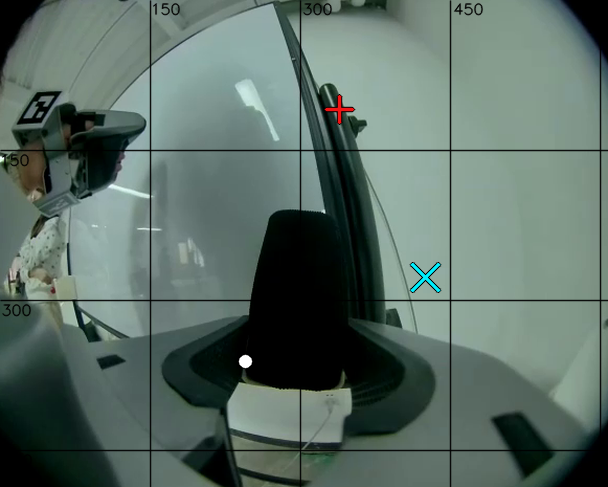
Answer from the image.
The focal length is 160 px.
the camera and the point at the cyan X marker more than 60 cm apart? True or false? False.
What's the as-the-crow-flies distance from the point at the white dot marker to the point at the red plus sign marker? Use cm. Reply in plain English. Measured point to point, the point at the white dot marker and the point at the red plus sign marker are 23.5 cm apart.
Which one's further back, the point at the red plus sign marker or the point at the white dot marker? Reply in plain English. Of the point at the red plus sign marker and the point at the white dot marker, the one with the larger depth is the point at the red plus sign marker.
